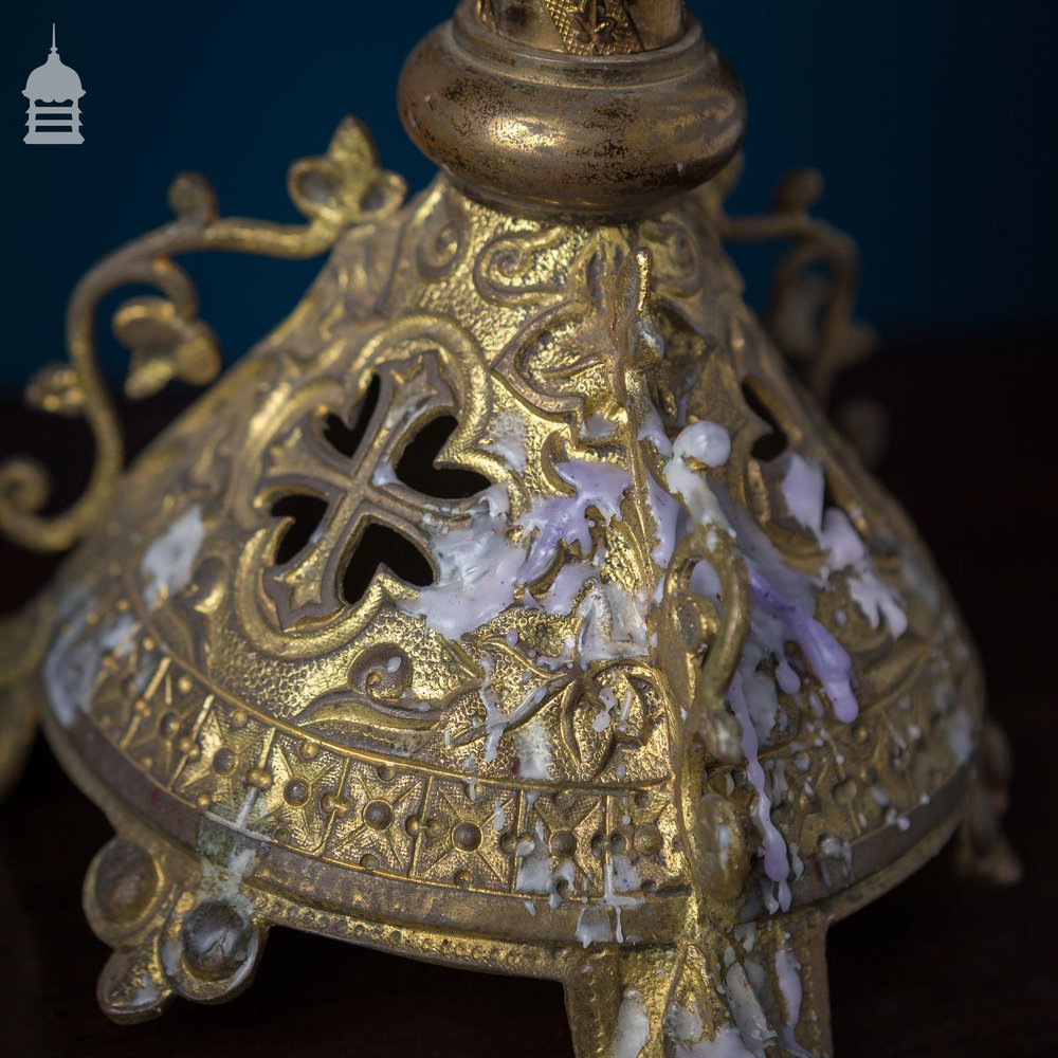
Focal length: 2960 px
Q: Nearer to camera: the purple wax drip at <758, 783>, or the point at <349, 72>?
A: purple wax drip at <758, 783>
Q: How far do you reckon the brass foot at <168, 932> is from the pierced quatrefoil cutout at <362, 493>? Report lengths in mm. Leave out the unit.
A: 81
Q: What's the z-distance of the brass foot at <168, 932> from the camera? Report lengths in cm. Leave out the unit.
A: 49.6
